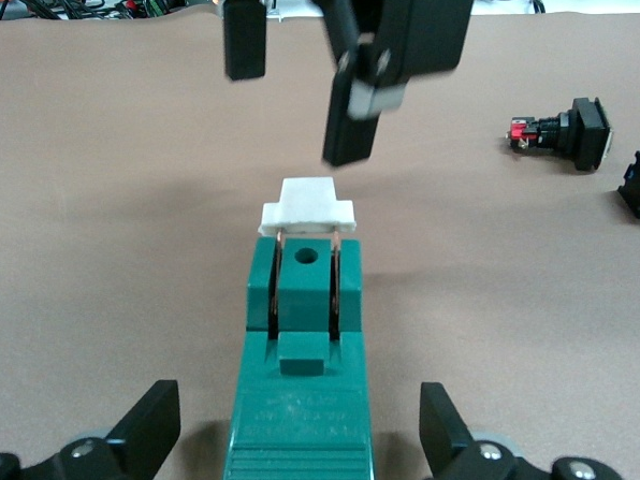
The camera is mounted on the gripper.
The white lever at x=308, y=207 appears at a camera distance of 18.1 cm.
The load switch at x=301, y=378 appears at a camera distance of 13.7 cm.
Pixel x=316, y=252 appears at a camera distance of 15.8 cm.
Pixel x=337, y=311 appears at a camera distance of 15.3 cm.
